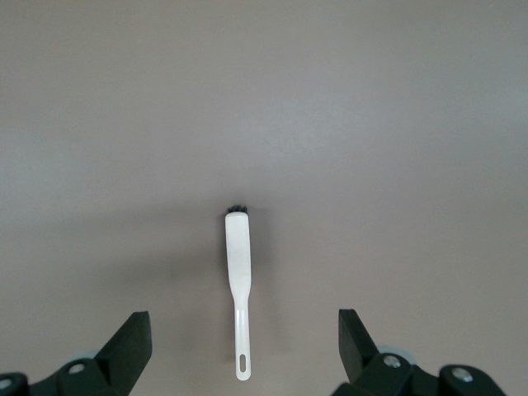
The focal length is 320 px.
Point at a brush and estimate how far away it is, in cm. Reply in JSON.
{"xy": [237, 220], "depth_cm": 52.8}
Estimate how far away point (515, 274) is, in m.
0.612
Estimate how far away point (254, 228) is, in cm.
58.1
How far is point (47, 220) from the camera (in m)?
0.563
